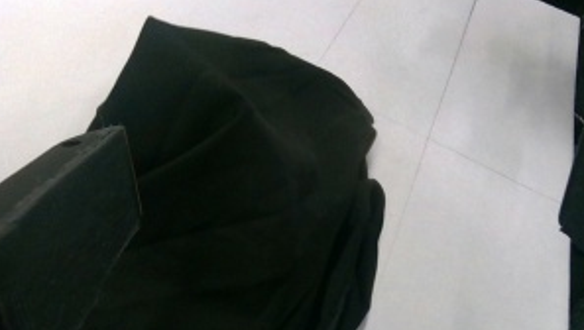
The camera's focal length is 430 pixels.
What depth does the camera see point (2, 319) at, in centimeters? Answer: Depth: 5.8 centimeters.
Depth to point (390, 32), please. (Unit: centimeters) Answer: It's about 34.9 centimeters away.
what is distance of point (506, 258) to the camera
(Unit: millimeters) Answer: About 244 millimeters from the camera.
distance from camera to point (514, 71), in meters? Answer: It's 0.352 meters away.
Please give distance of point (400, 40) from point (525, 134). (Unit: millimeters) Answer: Approximately 123 millimeters.
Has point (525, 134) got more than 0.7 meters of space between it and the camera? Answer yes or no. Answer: no
